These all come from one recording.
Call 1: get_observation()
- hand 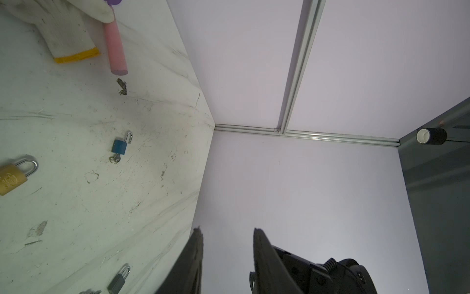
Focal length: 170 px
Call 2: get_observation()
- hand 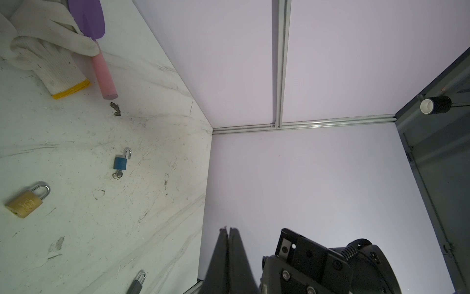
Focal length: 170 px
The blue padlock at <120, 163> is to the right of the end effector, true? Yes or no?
No
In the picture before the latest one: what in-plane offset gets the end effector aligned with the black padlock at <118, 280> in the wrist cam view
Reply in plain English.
The in-plane displacement between the gripper axis and the black padlock at <118, 280> amounts to 0.243 metres left and 0.319 metres down.
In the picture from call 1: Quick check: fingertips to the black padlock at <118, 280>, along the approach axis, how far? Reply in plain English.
Counting only the direction the gripper points, the black padlock at <118, 280> is ahead of the jaw tips by 0.139 metres.
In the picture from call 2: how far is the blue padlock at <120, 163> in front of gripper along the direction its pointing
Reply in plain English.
The along-axis distance from the fingertips to the blue padlock at <120, 163> works out to 0.251 metres.
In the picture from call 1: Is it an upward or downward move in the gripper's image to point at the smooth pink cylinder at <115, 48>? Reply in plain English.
For pointing at the smooth pink cylinder at <115, 48>, the required shift in the wrist image is up.
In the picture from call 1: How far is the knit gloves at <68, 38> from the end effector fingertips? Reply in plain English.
Measured at the fingertips, my distance to the knit gloves at <68, 38> is 0.328 metres.
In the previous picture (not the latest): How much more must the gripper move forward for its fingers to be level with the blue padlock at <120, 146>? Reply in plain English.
The axial distance from the jaws to the blue padlock at <120, 146> is 0.236 metres.
